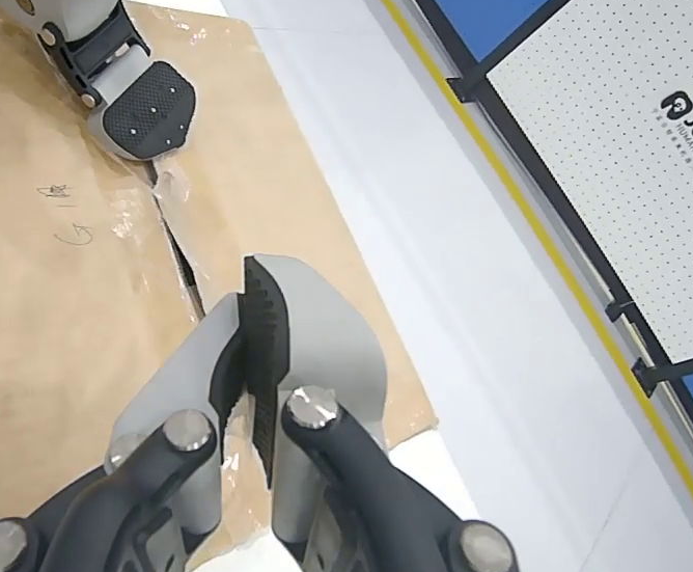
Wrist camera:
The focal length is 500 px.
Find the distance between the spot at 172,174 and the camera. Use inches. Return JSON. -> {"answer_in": 10.1}
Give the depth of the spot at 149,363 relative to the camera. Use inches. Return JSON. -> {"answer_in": 8.3}
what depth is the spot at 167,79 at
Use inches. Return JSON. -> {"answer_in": 10.0}
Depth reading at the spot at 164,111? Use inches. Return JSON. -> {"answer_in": 10.0}
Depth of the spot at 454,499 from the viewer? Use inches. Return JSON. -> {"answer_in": 20.3}
